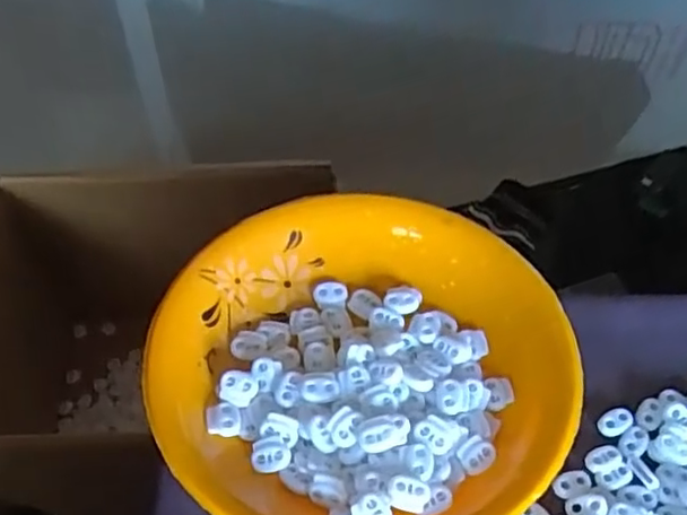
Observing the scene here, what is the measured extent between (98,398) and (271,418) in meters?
0.712

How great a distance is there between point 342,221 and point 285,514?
20.3cm

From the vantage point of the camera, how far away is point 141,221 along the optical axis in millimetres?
1042

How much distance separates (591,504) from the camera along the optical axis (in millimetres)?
373

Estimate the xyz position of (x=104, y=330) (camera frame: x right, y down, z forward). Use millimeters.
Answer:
(-366, 119, 1086)

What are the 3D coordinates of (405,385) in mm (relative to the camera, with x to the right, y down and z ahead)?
(36, 77, 402)

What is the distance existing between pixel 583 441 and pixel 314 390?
16.5 centimetres

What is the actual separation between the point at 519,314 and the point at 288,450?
165 mm

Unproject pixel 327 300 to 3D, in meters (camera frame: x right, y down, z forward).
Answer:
(-0.010, 0.032, 0.463)

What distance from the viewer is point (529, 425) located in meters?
0.384

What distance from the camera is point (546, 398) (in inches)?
15.35

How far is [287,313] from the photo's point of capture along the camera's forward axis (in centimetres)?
45.7

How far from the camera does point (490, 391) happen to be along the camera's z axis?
1.345 ft

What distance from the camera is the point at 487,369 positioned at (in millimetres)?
429

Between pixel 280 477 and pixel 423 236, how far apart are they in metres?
0.189

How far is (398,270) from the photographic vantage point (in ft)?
1.557

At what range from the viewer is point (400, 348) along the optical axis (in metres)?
0.424
